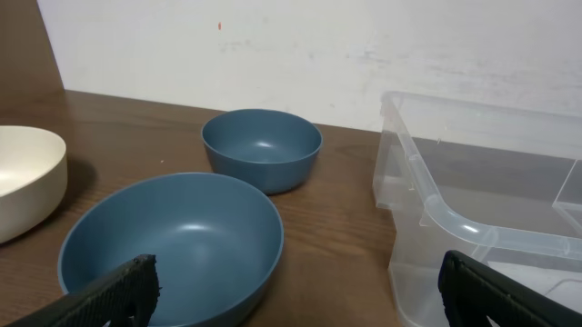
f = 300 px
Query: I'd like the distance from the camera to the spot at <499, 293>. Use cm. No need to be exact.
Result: 7 cm
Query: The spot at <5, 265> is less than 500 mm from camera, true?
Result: yep
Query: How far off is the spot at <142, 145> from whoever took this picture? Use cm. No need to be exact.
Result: 47 cm
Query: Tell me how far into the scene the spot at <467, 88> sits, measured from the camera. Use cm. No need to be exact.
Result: 55 cm
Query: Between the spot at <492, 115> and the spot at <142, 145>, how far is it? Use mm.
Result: 509 mm
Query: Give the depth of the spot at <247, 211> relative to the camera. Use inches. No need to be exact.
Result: 12 in
